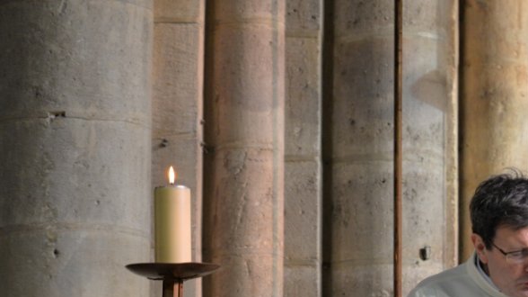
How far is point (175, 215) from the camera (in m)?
7.93
